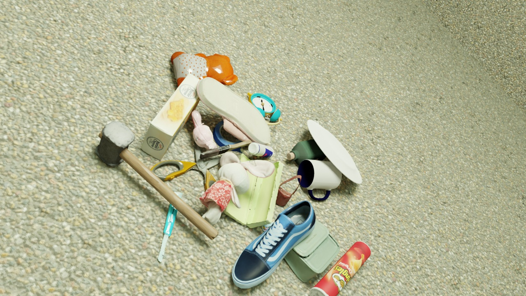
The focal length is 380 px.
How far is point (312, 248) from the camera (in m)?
0.874
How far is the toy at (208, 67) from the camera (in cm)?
107.0
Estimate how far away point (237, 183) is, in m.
0.817
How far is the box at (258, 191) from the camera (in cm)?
93.9
